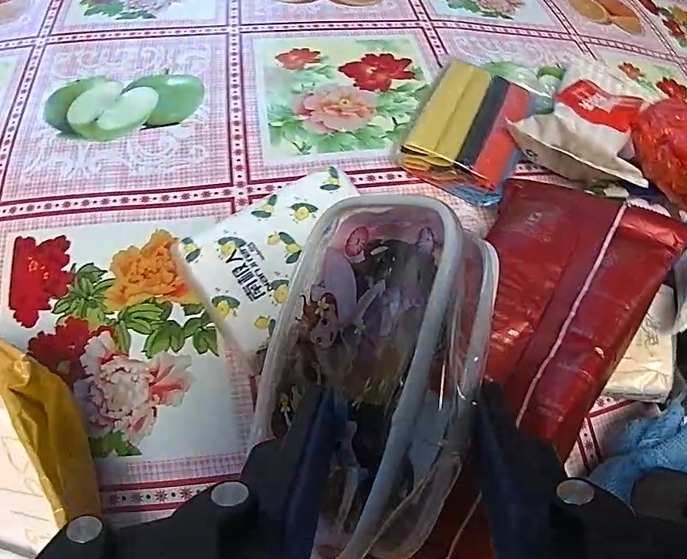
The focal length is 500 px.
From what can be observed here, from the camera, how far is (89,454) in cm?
14.6

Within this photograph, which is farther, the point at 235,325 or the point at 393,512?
the point at 235,325

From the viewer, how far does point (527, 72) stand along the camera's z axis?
0.927 feet

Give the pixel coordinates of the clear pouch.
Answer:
(380,322)

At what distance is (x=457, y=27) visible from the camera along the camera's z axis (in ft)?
0.97

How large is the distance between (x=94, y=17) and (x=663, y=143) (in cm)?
32.7

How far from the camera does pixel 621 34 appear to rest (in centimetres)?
33.4

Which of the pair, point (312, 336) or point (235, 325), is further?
point (235, 325)

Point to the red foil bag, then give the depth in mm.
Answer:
(575, 281), 165 mm

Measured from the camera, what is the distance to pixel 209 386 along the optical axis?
179 millimetres

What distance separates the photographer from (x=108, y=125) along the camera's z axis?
223mm

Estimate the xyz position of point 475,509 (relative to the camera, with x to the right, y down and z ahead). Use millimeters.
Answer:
(34, 63, 122)

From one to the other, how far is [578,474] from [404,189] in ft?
0.48

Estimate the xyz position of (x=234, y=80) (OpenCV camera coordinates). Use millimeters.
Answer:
(-61, -105, 249)

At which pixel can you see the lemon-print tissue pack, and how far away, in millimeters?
[256,257], 182 millimeters

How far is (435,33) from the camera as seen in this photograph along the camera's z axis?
28.8cm

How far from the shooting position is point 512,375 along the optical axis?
155 mm

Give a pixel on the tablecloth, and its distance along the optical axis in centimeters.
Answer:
(133, 6), 26.4 centimeters

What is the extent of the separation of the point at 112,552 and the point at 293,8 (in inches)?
12.14

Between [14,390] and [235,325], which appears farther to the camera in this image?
[235,325]
